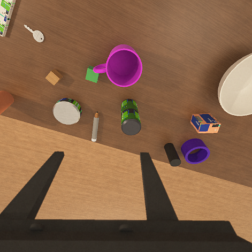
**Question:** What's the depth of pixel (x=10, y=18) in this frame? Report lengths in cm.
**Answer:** 35.1

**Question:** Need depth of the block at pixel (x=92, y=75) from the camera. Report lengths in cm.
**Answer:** 39.9

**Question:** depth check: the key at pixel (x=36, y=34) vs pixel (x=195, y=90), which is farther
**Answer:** pixel (x=195, y=90)

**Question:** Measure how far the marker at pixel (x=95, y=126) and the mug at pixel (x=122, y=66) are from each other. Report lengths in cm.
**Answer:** 22.0

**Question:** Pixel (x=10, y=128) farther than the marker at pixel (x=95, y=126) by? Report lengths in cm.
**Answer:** 91.6

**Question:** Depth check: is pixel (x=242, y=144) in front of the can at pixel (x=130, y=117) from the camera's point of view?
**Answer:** nope

